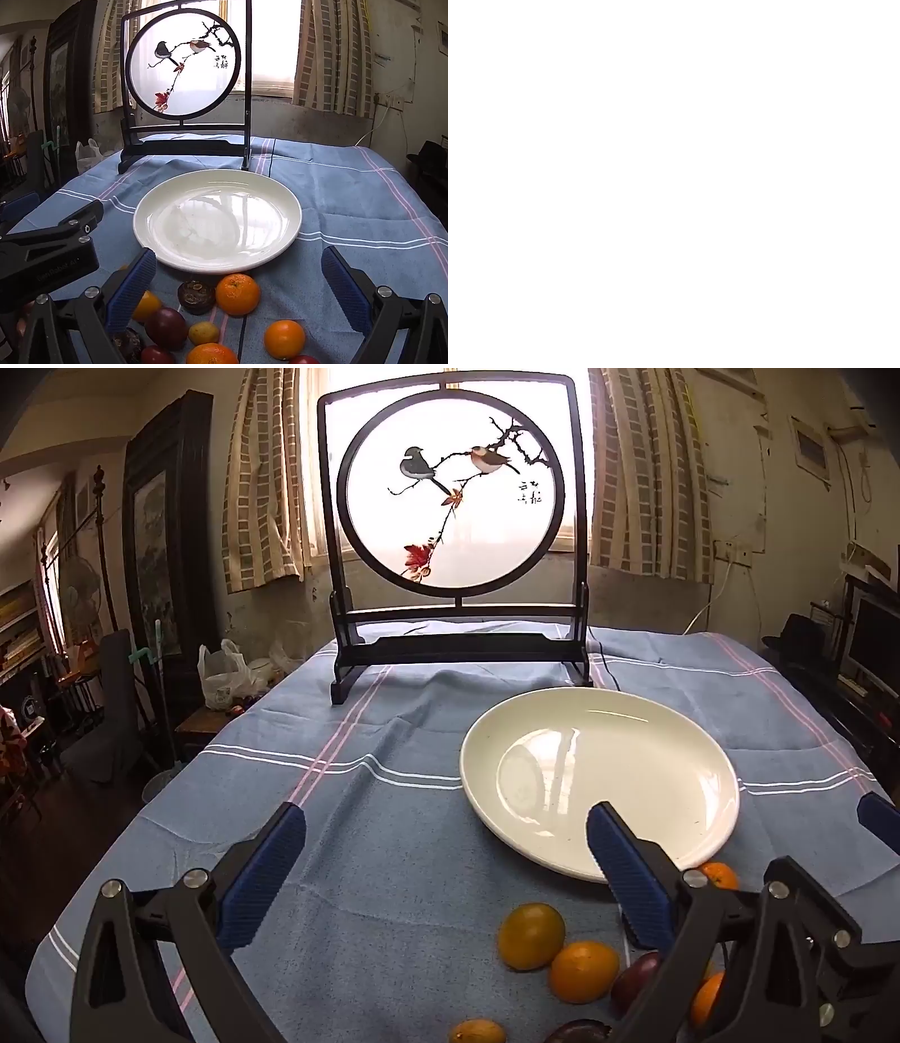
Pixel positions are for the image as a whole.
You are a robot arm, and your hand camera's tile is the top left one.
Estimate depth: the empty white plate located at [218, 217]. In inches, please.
13.0 in

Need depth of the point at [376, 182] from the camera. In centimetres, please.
41.1 cm

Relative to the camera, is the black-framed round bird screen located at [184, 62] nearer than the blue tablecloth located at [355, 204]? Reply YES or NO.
NO

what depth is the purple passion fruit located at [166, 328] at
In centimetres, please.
14.1 cm

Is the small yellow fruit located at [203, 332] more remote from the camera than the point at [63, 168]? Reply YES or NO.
NO

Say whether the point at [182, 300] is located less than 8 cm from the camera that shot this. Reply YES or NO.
NO

